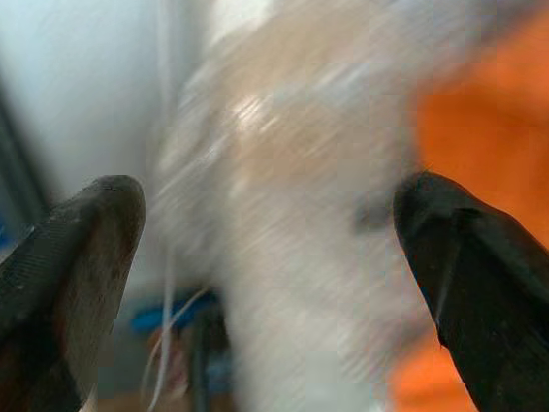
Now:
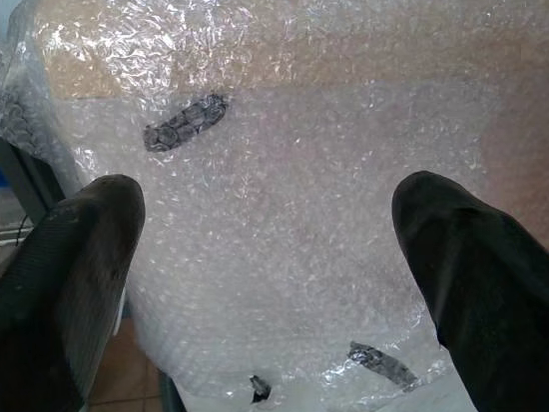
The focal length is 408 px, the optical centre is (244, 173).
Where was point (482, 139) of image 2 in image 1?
out of view
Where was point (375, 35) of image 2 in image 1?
out of view
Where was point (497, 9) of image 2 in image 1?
out of view
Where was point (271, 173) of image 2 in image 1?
hidden
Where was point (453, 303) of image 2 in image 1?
on the gripper
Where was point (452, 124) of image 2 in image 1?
out of view
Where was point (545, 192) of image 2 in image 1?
out of view
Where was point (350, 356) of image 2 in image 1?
out of view
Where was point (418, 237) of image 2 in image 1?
on the gripper
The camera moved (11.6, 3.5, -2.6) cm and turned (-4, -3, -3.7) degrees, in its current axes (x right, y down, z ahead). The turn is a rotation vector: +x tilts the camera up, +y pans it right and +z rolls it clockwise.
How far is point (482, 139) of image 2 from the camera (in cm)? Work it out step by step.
Match in image 1: out of view, so can't triangulate
Depth by eye ~ 23.4 cm
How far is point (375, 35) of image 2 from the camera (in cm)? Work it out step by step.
Match in image 1: out of view, so can't triangulate
Depth by eye ~ 20.4 cm
